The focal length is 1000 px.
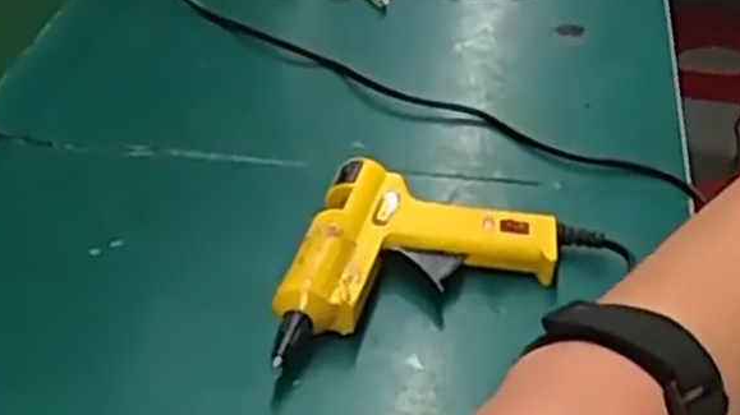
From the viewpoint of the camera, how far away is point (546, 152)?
603 mm

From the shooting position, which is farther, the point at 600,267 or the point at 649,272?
the point at 600,267

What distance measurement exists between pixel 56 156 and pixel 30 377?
0.18 metres

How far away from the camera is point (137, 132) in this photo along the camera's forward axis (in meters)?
0.62

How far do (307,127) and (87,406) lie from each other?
244 mm

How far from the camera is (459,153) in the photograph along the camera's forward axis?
608 millimetres

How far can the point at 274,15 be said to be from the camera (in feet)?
2.43

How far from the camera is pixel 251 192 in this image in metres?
0.58

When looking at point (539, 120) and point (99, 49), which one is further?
point (99, 49)

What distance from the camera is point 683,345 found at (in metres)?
0.30

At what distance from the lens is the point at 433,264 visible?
1.671 ft

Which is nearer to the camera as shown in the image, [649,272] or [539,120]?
[649,272]

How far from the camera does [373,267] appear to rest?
49.5 centimetres

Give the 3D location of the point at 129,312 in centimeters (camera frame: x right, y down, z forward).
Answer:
(-11.9, 5.2, 49.9)

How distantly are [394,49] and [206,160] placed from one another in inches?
6.78

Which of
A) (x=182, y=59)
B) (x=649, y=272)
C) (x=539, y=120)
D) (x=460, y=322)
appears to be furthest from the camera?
(x=182, y=59)

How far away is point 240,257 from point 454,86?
0.682 ft

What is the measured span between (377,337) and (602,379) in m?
0.20

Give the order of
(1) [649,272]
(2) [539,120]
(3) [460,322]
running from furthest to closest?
(2) [539,120]
(3) [460,322]
(1) [649,272]

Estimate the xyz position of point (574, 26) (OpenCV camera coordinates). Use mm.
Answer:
(149, -131, 728)

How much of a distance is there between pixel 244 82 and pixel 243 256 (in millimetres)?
173

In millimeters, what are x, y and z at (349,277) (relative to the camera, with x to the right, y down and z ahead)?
(-10, 34, 479)

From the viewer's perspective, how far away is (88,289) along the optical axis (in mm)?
514
